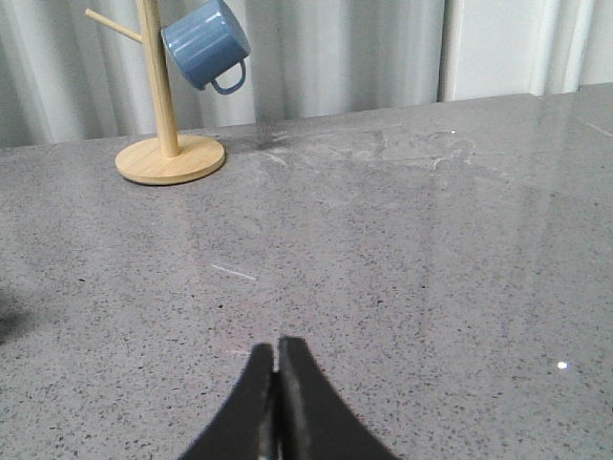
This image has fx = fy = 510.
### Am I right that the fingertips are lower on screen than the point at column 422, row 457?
no

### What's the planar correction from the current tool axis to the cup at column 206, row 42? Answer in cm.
left 6.7 cm / up 7.5 cm

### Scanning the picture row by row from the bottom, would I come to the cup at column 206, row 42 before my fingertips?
no

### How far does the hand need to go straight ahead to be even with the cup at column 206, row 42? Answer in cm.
43.8 cm

